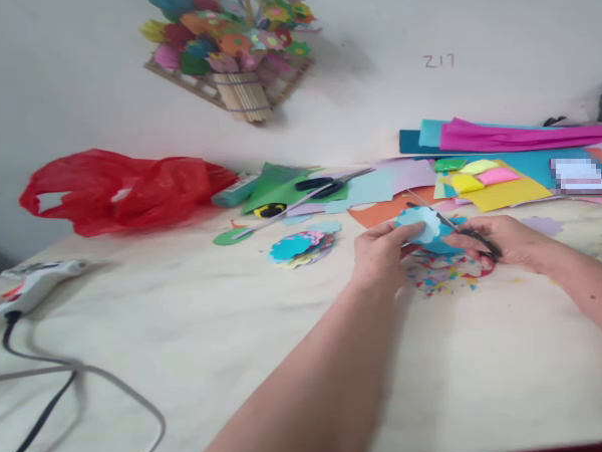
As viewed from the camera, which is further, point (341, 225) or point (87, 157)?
point (87, 157)

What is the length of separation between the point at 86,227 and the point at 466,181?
0.654m

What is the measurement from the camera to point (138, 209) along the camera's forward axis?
0.657 m

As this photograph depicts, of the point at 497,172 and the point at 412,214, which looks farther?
the point at 497,172

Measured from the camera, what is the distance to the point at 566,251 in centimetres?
22.1

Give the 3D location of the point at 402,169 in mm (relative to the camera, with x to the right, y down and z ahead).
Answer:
(196, -153, 618)

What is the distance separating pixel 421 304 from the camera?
0.321 m

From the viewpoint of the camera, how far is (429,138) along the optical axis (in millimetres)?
661

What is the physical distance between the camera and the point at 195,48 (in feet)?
2.040

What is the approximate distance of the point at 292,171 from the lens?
0.815 m

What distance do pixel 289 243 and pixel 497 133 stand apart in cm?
53.0

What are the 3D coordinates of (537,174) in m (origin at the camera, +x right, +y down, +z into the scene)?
(0.398, -0.119, 0.448)

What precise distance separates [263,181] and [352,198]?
0.256 meters

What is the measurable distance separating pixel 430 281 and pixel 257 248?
0.272m

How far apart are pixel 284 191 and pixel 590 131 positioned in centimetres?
68.2

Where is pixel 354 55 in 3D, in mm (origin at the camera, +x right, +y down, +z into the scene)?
(96, -451, 614)

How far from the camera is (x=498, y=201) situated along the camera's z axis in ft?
1.406

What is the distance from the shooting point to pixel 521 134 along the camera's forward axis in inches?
22.21

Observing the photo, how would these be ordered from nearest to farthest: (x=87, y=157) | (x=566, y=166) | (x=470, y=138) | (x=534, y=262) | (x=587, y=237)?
(x=534, y=262)
(x=587, y=237)
(x=566, y=166)
(x=470, y=138)
(x=87, y=157)

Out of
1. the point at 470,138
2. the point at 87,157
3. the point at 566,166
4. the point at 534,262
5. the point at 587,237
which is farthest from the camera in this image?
the point at 87,157

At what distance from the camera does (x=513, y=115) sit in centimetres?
59.6

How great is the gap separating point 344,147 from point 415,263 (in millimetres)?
506

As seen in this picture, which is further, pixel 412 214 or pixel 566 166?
pixel 566 166
